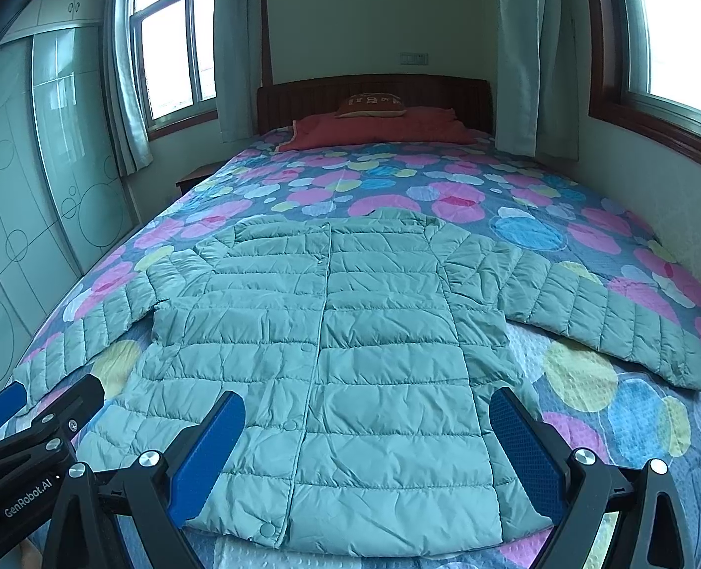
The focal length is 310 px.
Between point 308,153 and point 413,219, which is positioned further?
point 308,153

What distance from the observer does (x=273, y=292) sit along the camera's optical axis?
392 mm

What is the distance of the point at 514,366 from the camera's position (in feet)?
0.869

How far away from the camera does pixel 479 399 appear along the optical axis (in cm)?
24.5

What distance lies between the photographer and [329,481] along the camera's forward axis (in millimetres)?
186

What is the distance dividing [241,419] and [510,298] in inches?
14.06

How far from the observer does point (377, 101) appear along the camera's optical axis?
1353mm

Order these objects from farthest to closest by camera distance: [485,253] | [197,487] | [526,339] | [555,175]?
1. [555,175]
2. [485,253]
3. [526,339]
4. [197,487]

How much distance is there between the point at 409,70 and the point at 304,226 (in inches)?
66.01

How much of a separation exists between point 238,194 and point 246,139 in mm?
1282

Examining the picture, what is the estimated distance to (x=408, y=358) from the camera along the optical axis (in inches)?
11.17

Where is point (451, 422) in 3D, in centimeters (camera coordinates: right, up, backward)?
(8.5, -11.7, -23.0)

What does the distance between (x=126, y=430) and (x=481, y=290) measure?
45.4 cm

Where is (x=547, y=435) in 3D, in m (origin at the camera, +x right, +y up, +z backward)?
(0.058, -0.044, -0.068)

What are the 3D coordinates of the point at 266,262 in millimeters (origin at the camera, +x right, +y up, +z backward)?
(-130, 34, -459)

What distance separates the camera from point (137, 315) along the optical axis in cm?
35.8

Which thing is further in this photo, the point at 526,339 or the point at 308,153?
the point at 308,153

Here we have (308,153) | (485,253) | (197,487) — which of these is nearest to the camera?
(197,487)

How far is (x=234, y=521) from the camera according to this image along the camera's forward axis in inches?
5.95

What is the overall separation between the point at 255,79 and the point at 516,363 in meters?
2.060

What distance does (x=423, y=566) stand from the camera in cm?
13.7

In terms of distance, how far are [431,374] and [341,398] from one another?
0.087 metres

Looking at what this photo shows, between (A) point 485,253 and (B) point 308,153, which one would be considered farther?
(B) point 308,153
